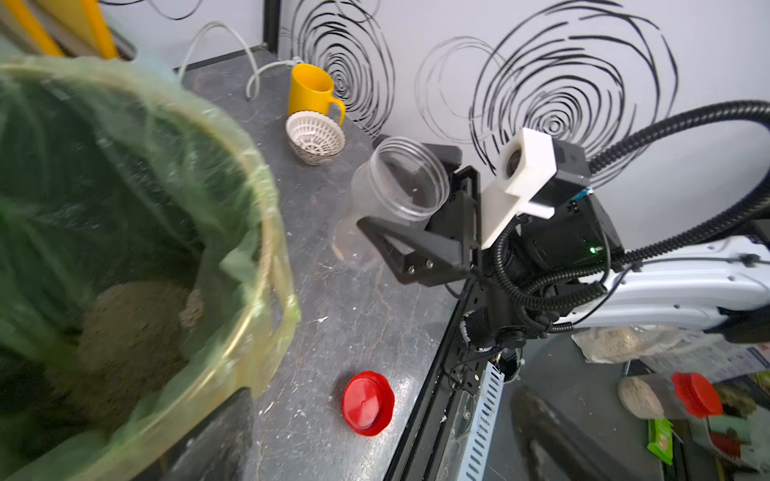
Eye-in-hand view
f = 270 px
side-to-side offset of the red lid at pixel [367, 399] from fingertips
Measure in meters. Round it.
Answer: 0.02 meters to the left.
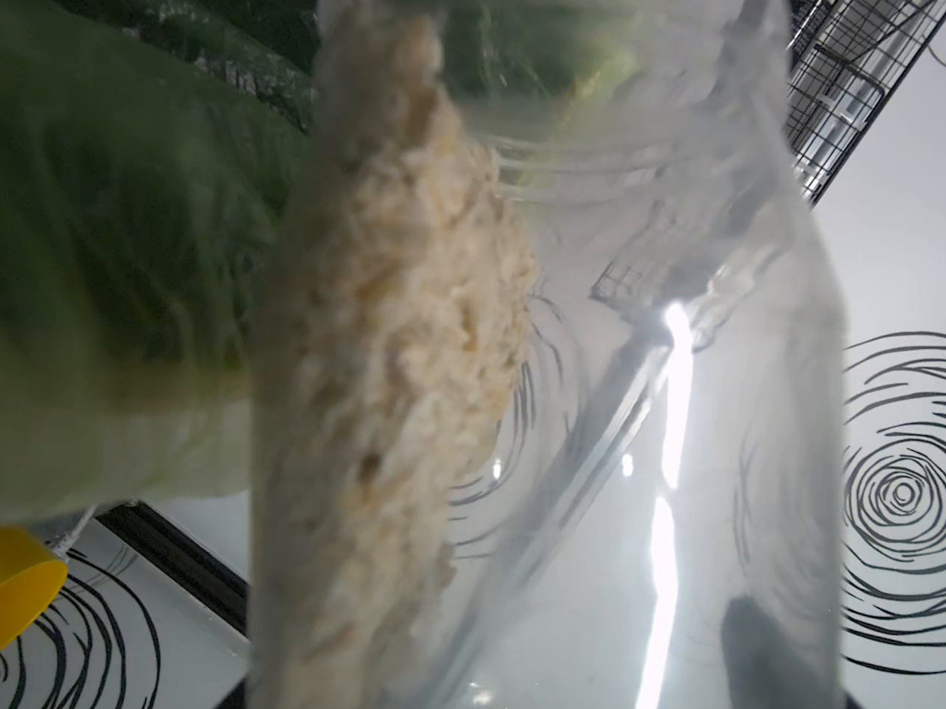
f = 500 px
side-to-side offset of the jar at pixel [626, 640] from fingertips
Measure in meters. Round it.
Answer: 0.02 meters to the right.
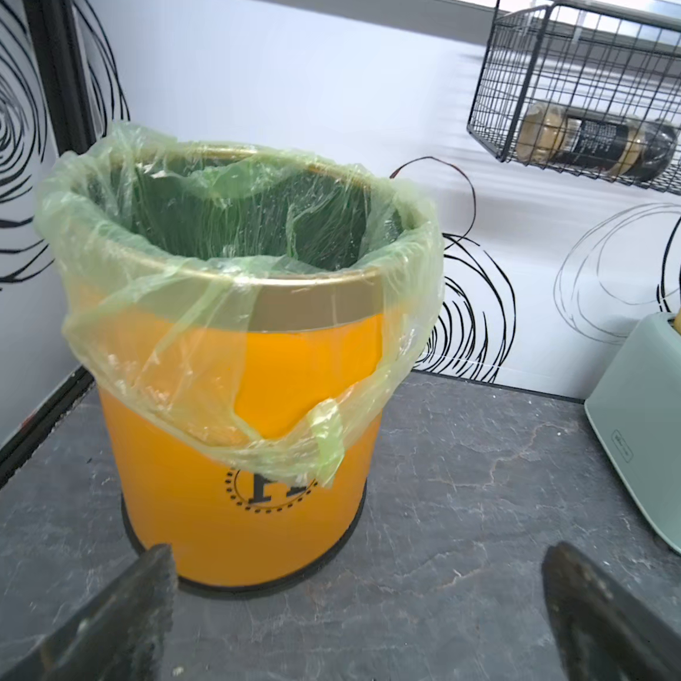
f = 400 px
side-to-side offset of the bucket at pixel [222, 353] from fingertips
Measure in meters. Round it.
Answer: 0.06 meters to the left.
